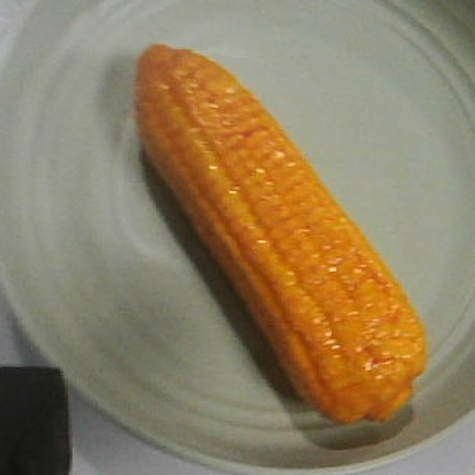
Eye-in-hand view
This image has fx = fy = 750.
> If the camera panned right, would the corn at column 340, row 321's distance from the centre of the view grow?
No
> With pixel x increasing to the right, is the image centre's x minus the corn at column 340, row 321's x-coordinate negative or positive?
Negative
